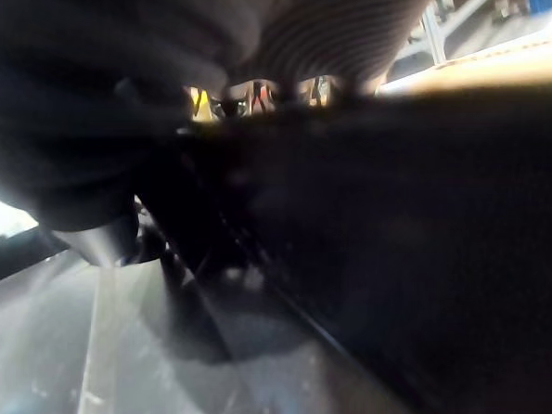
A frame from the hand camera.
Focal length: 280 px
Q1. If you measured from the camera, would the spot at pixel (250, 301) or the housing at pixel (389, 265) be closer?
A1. The housing at pixel (389, 265) is in front.

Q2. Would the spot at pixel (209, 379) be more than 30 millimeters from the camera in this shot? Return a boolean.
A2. True

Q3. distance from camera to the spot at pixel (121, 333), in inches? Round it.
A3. It's about 3 inches away.

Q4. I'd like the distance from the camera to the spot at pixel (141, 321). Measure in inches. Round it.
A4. Roughly 3 inches from the viewpoint.

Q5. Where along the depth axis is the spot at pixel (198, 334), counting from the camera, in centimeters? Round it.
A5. I'd estimate 8 centimeters.

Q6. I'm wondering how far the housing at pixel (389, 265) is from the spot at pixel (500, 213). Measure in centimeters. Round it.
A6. Estimated: 2 centimeters.

